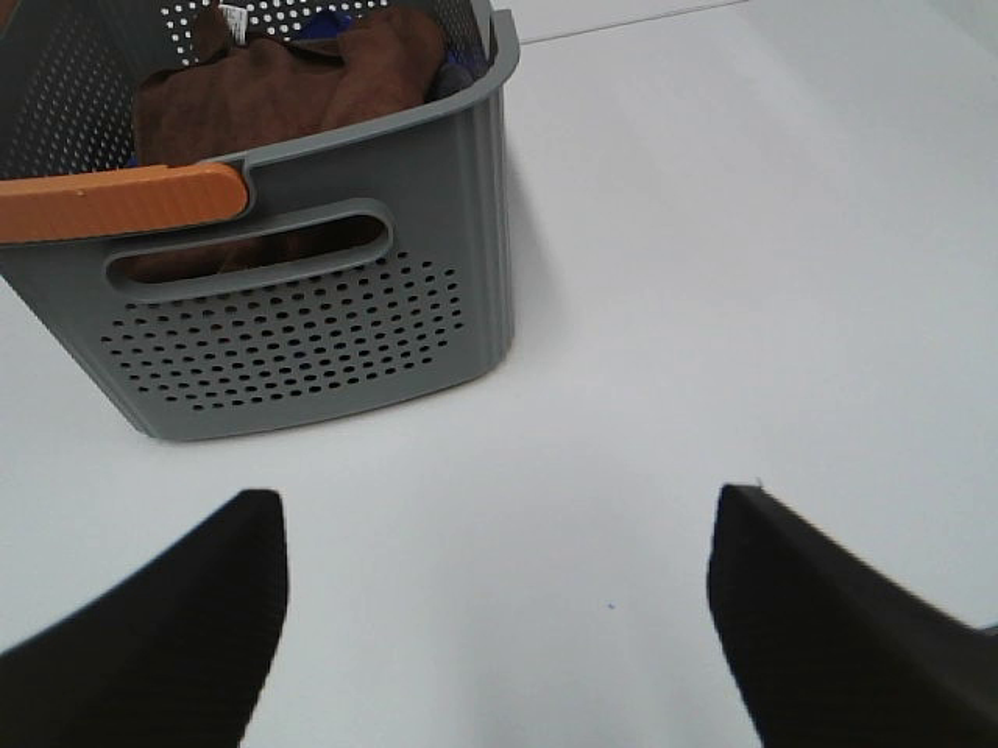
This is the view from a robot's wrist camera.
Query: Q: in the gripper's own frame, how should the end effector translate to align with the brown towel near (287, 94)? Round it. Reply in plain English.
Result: The move is 12 cm left and 5 cm up.
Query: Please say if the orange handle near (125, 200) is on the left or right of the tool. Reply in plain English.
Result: Left, as far as I can tell.
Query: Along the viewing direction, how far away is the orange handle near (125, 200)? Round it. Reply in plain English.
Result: 29 cm from the camera.
